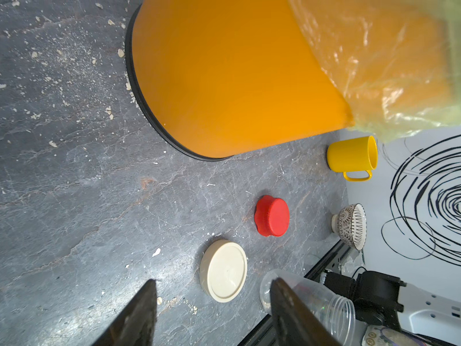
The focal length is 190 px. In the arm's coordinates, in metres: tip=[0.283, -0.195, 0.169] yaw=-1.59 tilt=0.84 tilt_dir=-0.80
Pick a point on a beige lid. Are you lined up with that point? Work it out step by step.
Beige lid: at (224, 271)
Spot straight below the gripper: (126, 232)
Error right in the image ≈ 0.130 m
Error up in the image ≈ -0.065 m
Image right, in the arm's axes = (cos(yaw), sin(yaw)) = (cos(-1.59), sin(-1.59)) = (-0.019, -1.000)
Image up, in the arm's axes = (-sin(yaw), cos(yaw)) = (1.000, -0.019)
Move = error right · image right + error up · image up = 0.130 · (-0.019, -1.000) + (-0.065) · (1.000, -0.019) = (-0.067, -0.129) m
New position = tip + move = (0.283, -0.195) + (-0.067, -0.129) = (0.216, -0.324) m
Distance to move = √((-0.067)² + (-0.129)²) = 0.145 m
Lined up (within 0.02 m)? 0.145 ≥ 0.02, so no
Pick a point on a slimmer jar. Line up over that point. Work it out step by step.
Slimmer jar: at (331, 308)
Spot straight below the gripper: (126, 232)
Error right in the image ≈ 0.249 m
Error up in the image ≈ -0.113 m
Image right, in the arm's axes = (cos(yaw), sin(yaw)) = (cos(-1.59), sin(-1.59)) = (-0.019, -1.000)
Image up, in the arm's axes = (-sin(yaw), cos(yaw)) = (1.000, -0.019)
Move = error right · image right + error up · image up = 0.249 · (-0.019, -1.000) + (-0.113) · (1.000, -0.019) = (-0.118, -0.247) m
New position = tip + move = (0.283, -0.195) + (-0.118, -0.247) = (0.165, -0.442) m
Distance to move = √((-0.118)² + (-0.247)²) = 0.274 m
Already lined up (within 0.02 m)? 0.274 ≥ 0.02, so no
